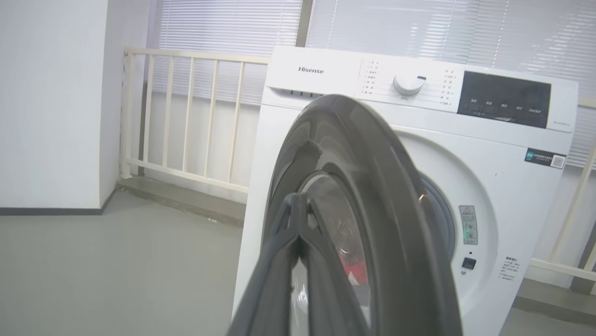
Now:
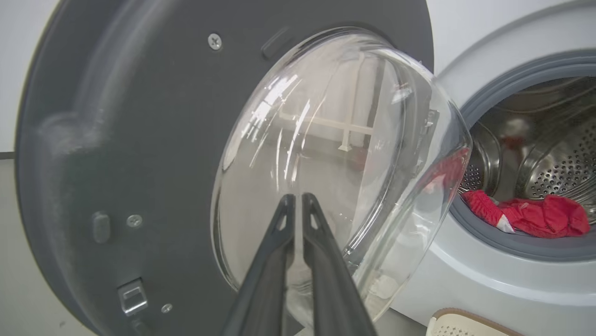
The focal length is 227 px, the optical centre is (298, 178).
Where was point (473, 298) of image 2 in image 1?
out of view
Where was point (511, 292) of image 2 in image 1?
out of view
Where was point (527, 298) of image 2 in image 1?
out of view
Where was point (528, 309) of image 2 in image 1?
out of view
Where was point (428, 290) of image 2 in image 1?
out of view
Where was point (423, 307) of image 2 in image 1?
out of view
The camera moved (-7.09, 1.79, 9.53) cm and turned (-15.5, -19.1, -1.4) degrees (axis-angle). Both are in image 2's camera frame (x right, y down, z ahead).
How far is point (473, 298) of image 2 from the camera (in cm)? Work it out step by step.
In image 1: out of view, so can't triangulate
Estimated depth ~ 46.0 cm
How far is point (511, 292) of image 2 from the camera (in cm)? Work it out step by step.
In image 1: out of view, so can't triangulate
Estimated depth ~ 40.7 cm
